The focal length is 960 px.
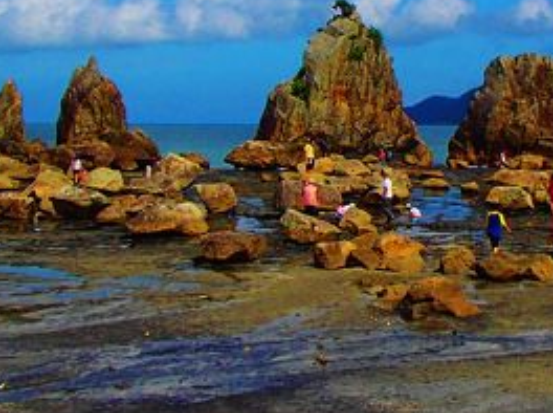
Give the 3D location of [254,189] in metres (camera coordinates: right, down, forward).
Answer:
(-1.43, -1.20, 67.96)

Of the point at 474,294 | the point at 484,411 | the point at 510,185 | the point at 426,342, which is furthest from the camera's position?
the point at 510,185

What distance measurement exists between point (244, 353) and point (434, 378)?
492 cm

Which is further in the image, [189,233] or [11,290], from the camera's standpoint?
[189,233]

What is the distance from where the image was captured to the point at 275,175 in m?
80.9

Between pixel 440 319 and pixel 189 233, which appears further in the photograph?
pixel 189 233

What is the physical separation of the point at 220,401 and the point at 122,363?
4152 mm

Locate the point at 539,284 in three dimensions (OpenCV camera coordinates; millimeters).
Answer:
(8088, 2434, 29157)

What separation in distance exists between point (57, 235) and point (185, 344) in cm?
2271

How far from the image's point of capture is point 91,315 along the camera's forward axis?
88.4 feet

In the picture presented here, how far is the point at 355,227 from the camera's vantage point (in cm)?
4365

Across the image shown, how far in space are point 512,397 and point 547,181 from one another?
145 feet

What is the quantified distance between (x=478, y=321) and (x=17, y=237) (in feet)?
82.7

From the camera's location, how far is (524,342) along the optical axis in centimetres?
2161

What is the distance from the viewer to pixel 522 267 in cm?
2980

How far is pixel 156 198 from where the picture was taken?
52.2 metres

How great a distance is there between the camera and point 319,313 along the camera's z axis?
25942 millimetres

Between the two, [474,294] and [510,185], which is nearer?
[474,294]

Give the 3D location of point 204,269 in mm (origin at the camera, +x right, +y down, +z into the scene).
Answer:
(-2387, 2110, 33973)

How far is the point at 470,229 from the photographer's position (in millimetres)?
46346

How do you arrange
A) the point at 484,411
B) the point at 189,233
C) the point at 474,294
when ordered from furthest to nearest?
1. the point at 189,233
2. the point at 474,294
3. the point at 484,411

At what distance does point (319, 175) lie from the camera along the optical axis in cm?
6467

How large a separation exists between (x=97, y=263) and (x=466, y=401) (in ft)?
70.9
